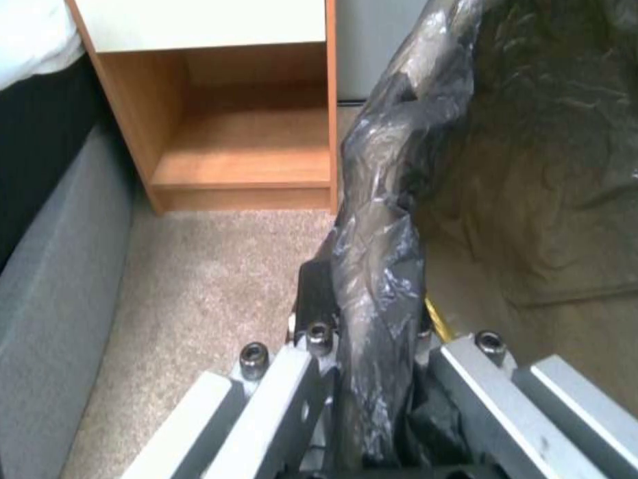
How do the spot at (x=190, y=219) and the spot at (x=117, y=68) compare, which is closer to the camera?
the spot at (x=117, y=68)
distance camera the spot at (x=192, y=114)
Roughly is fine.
approximately 83cm
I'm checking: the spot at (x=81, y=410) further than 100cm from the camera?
nope
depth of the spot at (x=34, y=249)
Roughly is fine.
approximately 48cm
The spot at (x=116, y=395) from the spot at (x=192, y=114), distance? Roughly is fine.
approximately 50cm
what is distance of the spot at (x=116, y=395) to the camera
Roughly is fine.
approximately 56cm
